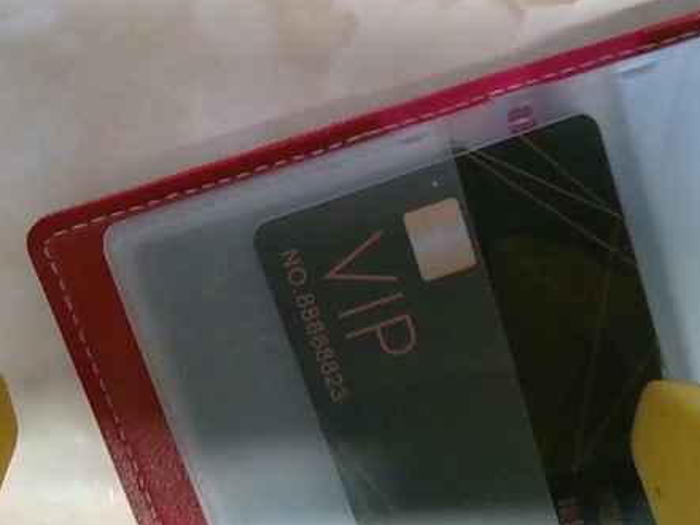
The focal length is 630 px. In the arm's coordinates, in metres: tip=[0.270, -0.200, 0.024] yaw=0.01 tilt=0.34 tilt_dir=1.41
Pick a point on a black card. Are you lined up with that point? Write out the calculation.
Black card: pixel (455, 334)
Where the gripper would land: (323, 400)
Gap right in the picture ≈ 0.021 m
Gap up in the picture ≈ 0.011 m
Picture right, in the arm's axes = (cos(yaw), sin(yaw)) = (cos(0.01), sin(0.01)) = (1.000, 0.010)
Picture up, in the arm's axes = (-sin(yaw), cos(yaw)) = (-0.010, 1.000)
Move = gap right × picture right + gap up × picture up = 0.021 × (1.000, 0.010) + 0.011 × (-0.010, 1.000) = (0.021, 0.011) m
Target = tip + move = (0.270, -0.200) + (0.021, 0.011) = (0.291, -0.189) m
Length of the move = √(0.021² + 0.011²) = 0.024 m
Lined up (within 0.02 m)? 0.024 ≥ 0.02, so no
